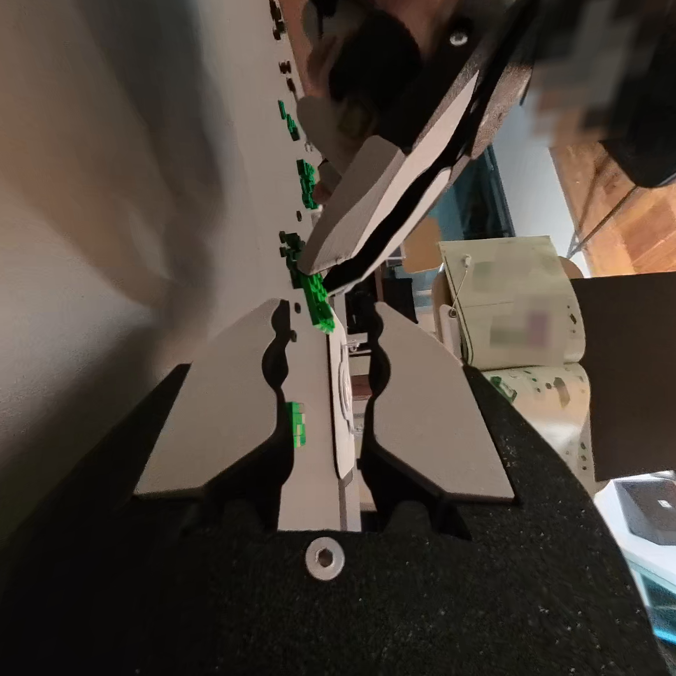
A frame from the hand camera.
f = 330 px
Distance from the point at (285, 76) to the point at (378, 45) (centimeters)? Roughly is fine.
31 cm

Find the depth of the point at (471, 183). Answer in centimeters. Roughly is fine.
466 cm

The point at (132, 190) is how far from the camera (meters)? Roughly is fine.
0.11 m

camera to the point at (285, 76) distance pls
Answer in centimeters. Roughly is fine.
35 cm

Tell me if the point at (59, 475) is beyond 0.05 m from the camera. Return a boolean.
True

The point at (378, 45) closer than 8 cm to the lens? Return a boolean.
False

